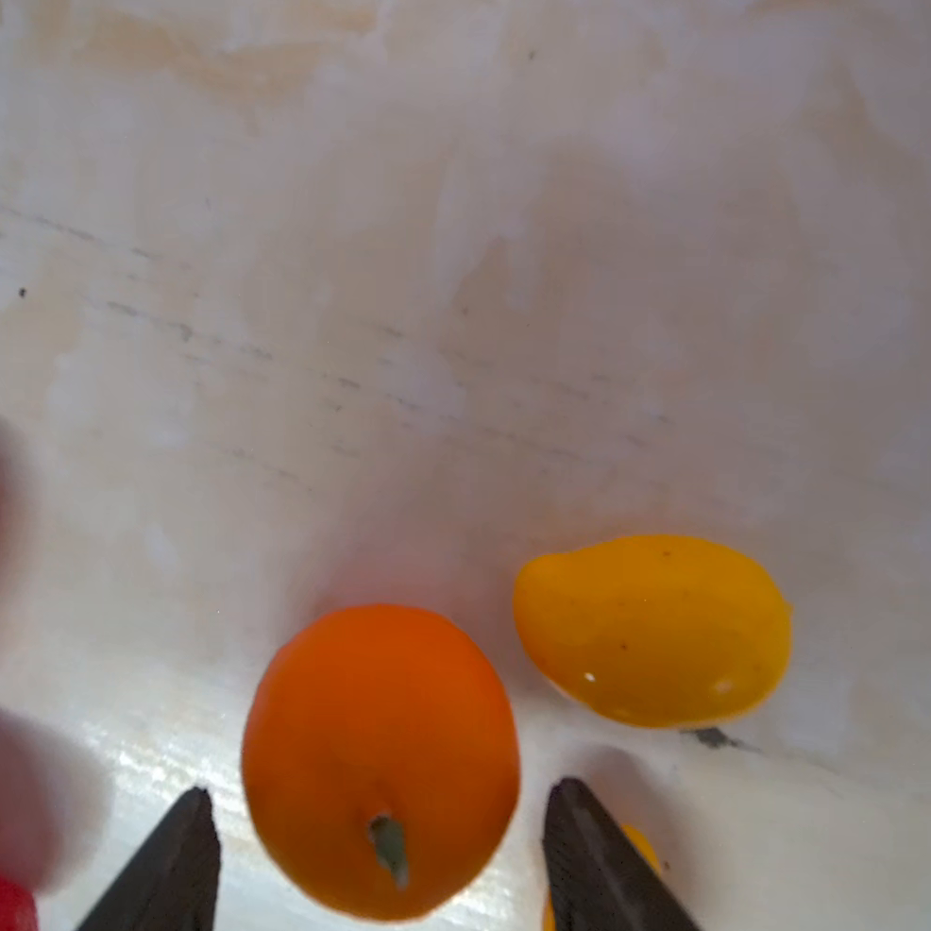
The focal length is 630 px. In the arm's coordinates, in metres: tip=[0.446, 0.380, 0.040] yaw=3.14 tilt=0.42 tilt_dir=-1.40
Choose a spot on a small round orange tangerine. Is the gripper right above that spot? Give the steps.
Small round orange tangerine: at (380, 731)
Going straight down, the gripper lands at: (388, 827)
Offset right in the image ≈ -0.001 m
Offset up in the image ≈ 0.017 m
Image right, in the arm's axes = (cos(yaw), sin(yaw)) = (cos(3.14), sin(3.14)) = (-1.000, 0.002)
Image up, in the arm's axes = (-sin(yaw), cos(yaw)) = (-0.002, -1.000)
Move = offset right × image right + offset up × image up = -0.001 × (-1.000, 0.002) + 0.017 × (-0.002, -1.000) = (0.001, -0.017) m
Goal = tip + move = (0.446, 0.380) + (0.001, -0.017) = (0.447, 0.363) m
Distance to move = √(0.001² + (-0.017)²) = 0.017 m
Lined up (within 0.02 m)? 0.017 < 0.02, so yes
